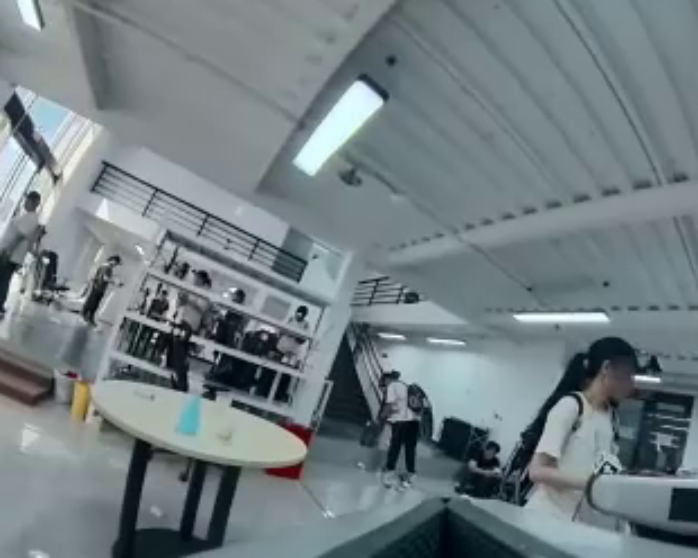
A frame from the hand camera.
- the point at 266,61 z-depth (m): 2.28
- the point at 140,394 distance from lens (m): 1.45
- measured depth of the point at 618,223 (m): 1.95
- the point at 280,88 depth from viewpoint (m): 2.50
